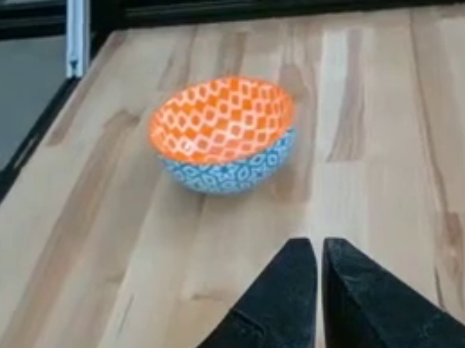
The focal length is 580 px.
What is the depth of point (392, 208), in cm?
44.7
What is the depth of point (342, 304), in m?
0.08
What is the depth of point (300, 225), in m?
0.45
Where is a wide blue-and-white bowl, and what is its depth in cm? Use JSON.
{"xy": [225, 176], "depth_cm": 44.0}
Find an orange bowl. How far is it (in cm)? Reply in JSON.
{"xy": [225, 119], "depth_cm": 53.0}
